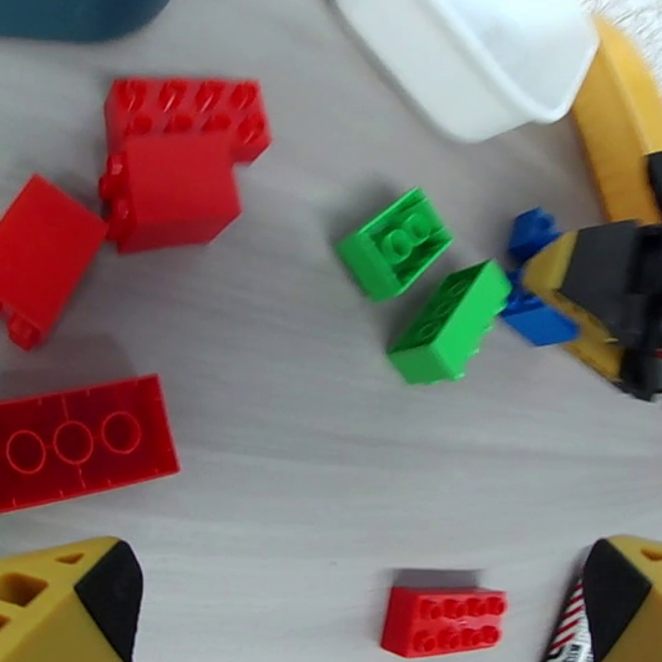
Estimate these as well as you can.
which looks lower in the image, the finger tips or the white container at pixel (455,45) the finger tips
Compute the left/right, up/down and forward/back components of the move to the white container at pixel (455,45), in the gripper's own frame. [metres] right by 0.053; up by 0.105; forward by 0.208
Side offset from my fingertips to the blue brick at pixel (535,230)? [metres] right by 0.117
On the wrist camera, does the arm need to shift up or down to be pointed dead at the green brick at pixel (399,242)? up
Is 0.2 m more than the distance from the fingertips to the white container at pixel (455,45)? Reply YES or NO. NO
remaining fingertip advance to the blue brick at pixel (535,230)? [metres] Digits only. 0.244
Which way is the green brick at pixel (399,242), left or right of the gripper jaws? right
